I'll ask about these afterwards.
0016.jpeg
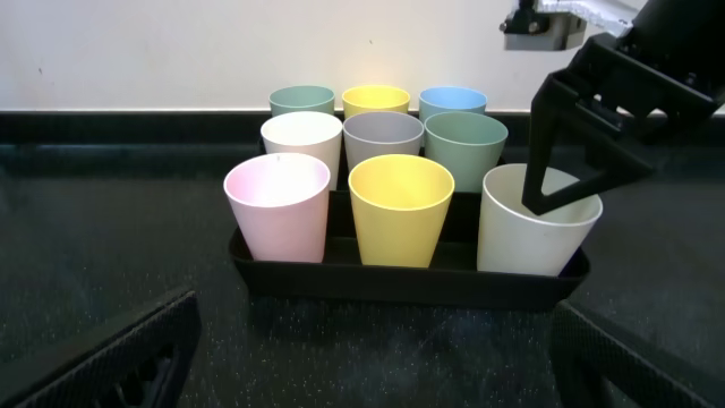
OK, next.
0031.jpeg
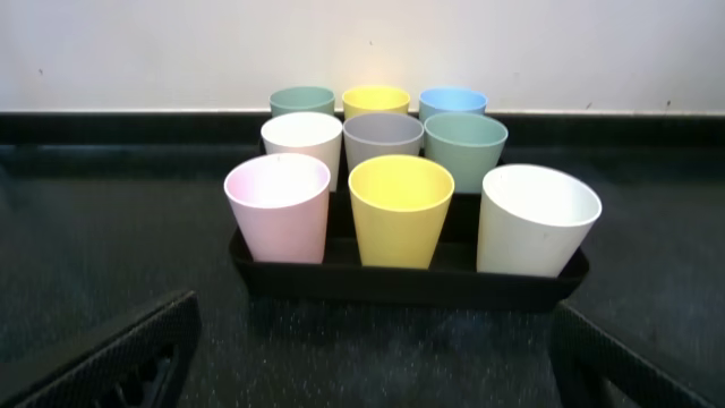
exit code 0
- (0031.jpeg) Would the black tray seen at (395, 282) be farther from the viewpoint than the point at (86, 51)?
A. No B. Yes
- A.
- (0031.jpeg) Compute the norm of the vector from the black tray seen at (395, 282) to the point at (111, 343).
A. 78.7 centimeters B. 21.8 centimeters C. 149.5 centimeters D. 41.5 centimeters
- B.
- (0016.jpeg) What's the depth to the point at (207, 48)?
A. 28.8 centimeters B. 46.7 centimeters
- B.
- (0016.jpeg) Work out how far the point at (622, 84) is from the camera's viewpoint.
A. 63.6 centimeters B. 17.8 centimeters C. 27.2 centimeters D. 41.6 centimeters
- B.
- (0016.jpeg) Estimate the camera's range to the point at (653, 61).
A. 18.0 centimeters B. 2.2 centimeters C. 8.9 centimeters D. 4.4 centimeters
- A.
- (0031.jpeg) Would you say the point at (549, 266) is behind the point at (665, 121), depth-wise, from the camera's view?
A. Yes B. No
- B.
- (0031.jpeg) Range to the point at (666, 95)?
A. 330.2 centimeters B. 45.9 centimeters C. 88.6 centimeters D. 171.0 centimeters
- B.
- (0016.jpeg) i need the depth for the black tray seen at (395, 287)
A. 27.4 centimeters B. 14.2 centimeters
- A.
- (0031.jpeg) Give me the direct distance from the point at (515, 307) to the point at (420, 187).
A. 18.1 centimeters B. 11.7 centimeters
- B.
